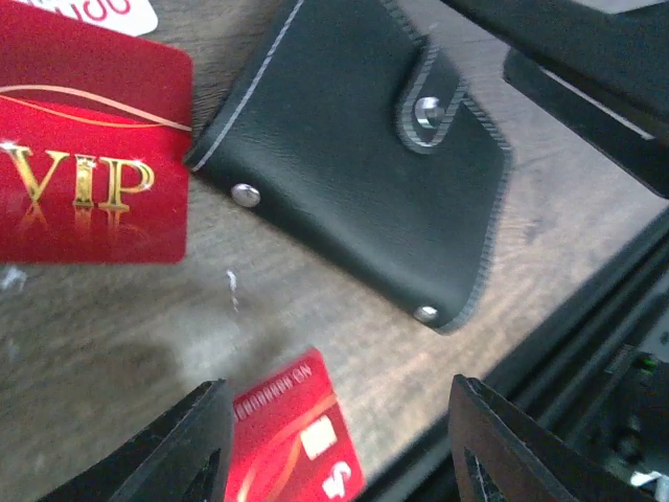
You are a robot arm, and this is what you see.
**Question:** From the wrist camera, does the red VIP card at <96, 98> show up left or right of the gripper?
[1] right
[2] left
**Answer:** [2]

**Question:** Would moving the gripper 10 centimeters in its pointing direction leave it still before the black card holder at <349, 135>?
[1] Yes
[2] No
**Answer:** [2]

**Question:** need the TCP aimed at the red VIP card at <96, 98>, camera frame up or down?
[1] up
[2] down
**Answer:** [1]

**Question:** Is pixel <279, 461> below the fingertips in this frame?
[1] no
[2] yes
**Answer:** [2]

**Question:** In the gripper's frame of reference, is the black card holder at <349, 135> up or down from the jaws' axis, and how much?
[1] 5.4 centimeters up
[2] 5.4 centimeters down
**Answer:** [1]

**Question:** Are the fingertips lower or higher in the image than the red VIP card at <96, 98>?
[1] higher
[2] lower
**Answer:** [2]

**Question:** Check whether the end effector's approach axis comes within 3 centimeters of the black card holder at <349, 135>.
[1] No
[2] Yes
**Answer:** [1]

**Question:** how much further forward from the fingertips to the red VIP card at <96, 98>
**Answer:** 2.7 centimeters

